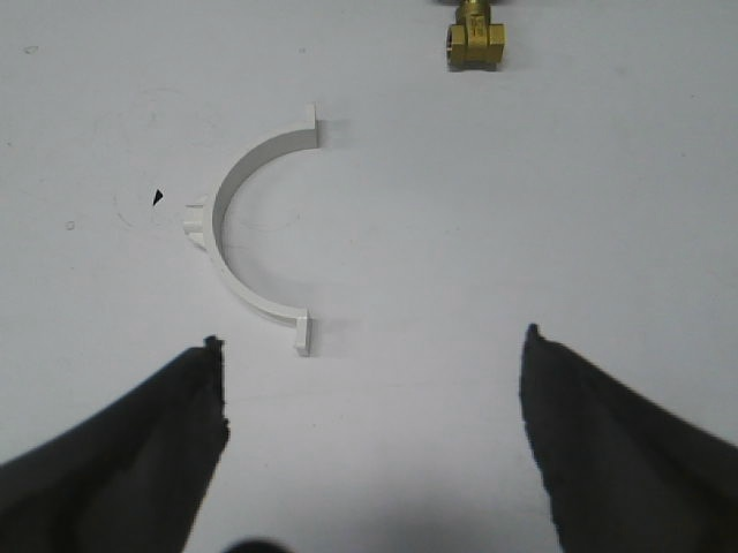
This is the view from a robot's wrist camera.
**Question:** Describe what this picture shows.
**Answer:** Two dark, blurry gripper fingers reach over a pale surface with a white half-ring clamp on it and a brass valve partly in view at the top edge.

**Question:** Next, the distance between the brass valve seen at x=475, y=39 and the spot at x=604, y=66. Answer in inches.
**Answer:** 3.6 inches

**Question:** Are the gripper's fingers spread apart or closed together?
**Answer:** Spread apart

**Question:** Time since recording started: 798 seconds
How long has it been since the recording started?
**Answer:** 798 seconds

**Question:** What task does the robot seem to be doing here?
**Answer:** Picking up plumbing parts

